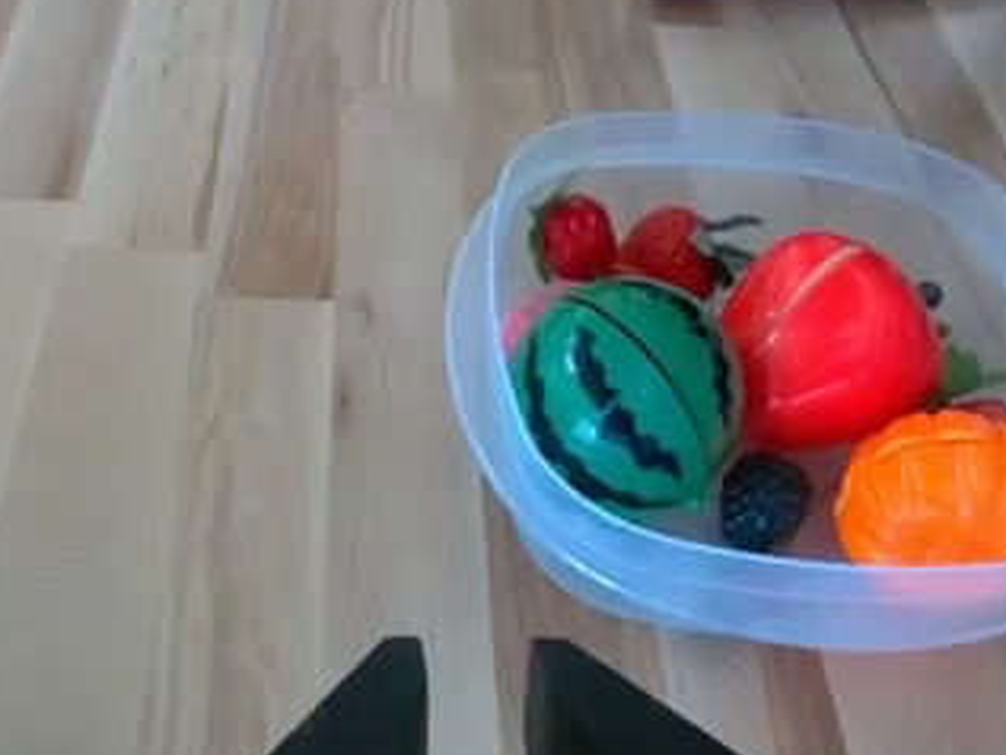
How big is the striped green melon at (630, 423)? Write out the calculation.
Physical span ~ 5.8 cm
Opposite edges: (598, 283), (653, 519)
Apparent span = sqrt((653 - 598)**2 + (519 - 283)**2) = 242 px
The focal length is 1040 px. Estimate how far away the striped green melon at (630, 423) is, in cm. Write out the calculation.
Depth = focal length * physical span / apparent span = 1040 * 5.8 / 242 = 24.9 cm
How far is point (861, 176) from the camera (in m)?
0.380
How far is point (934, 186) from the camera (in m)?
0.375
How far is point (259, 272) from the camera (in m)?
0.340
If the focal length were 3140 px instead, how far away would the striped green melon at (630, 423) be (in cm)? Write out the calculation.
Depth = focal length * physical span / apparent span = 3140 * 5.8 / 242 = 75.3 cm
